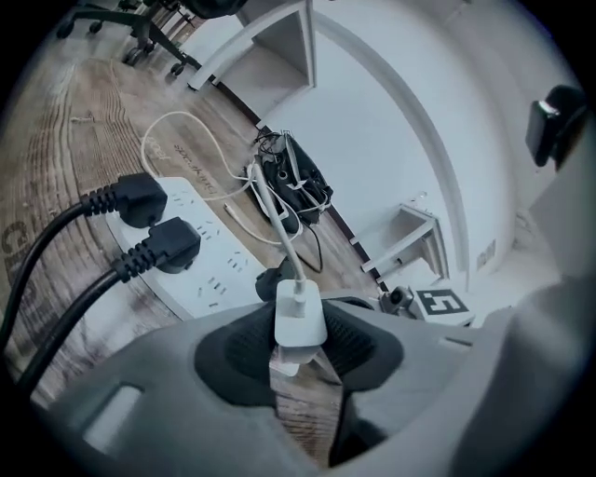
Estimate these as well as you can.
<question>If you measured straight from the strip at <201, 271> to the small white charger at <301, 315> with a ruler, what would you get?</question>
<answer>about 3.3 inches</answer>
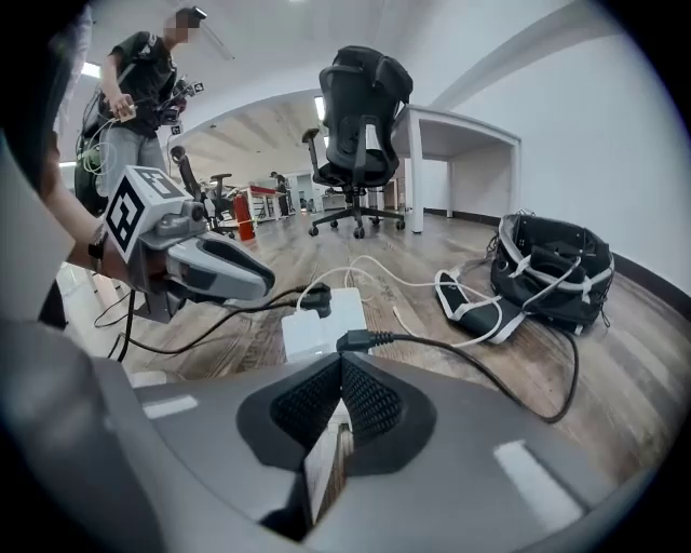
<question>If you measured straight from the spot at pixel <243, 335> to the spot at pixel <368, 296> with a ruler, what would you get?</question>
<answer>about 10.0 inches</answer>
